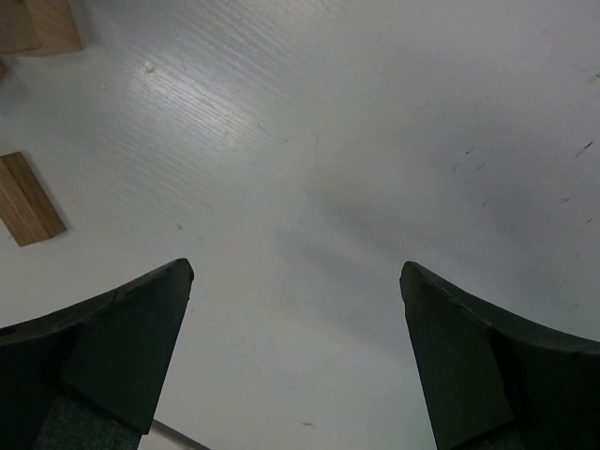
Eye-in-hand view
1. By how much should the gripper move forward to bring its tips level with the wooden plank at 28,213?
7.8 centimetres.
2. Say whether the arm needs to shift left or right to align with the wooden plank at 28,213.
Left.
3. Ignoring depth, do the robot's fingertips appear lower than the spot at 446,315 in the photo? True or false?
False.
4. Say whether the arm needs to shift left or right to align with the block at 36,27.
Left.
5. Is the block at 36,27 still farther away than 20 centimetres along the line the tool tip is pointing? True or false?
False.
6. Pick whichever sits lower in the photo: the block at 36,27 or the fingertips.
The fingertips.
